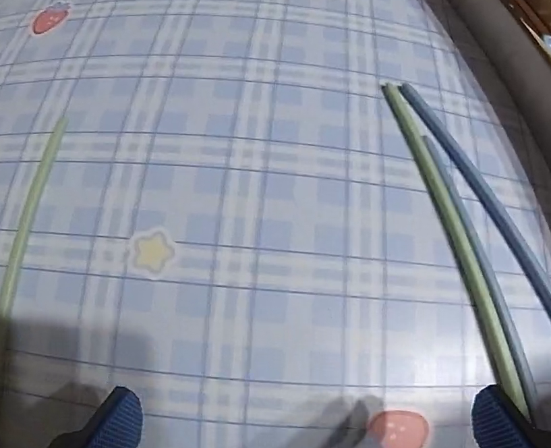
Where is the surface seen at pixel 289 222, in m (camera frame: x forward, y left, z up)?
(0.167, -0.006, 0.000)

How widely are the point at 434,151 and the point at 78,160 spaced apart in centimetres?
16.4

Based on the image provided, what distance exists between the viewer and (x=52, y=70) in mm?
193

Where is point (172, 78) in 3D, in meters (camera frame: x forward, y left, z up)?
(0.193, 0.051, 0.072)

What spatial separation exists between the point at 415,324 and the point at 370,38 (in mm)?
158

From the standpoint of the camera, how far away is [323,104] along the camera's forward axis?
0.19 meters

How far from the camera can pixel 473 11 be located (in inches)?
8.64

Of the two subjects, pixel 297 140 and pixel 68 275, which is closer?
pixel 68 275

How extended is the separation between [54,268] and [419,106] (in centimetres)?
18.3

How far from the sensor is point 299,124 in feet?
0.61

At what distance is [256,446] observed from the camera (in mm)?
133

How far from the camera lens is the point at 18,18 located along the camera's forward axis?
21.1 cm

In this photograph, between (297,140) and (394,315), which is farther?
(297,140)

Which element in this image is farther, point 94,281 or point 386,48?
point 386,48

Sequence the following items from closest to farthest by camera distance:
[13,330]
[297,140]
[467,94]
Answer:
[13,330]
[297,140]
[467,94]

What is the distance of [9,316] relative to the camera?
0.14m

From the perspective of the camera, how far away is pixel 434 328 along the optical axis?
15.4 cm

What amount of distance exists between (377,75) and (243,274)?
125 mm

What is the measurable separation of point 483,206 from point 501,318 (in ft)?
0.17

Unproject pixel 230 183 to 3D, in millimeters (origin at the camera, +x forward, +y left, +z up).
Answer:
(172, 19, 17)

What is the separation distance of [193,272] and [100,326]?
42 mm

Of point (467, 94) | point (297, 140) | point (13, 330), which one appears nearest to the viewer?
point (13, 330)

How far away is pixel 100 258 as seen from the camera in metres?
0.16
